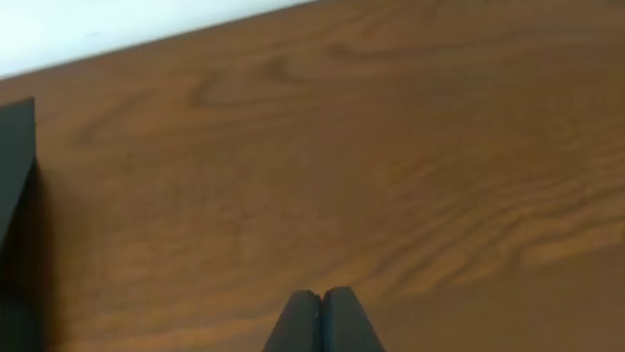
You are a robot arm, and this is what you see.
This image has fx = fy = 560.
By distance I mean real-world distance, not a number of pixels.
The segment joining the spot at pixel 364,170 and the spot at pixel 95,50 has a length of 36.7cm.
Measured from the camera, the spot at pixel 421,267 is 53.3cm away.
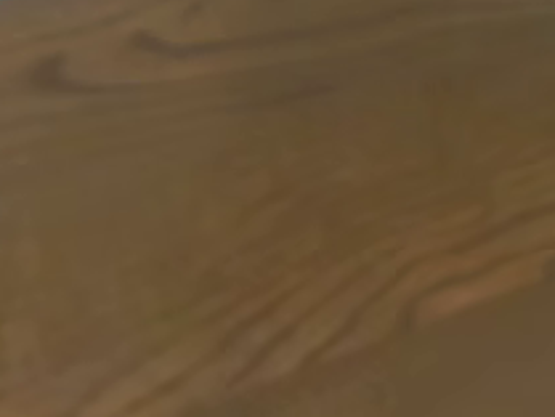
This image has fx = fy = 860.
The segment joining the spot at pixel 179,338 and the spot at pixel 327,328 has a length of 9.7cm.
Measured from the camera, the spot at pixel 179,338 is 57.5cm away.
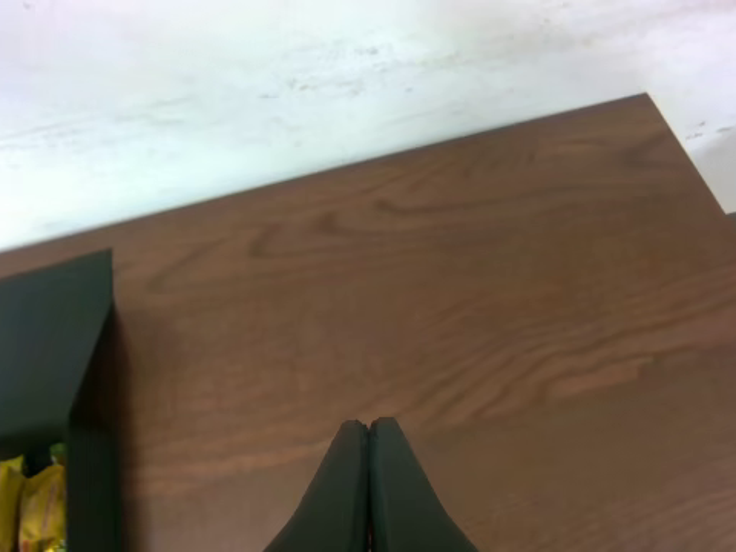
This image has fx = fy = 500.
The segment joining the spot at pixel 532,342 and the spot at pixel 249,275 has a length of 34.1cm.
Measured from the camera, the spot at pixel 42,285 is 63.5cm away.
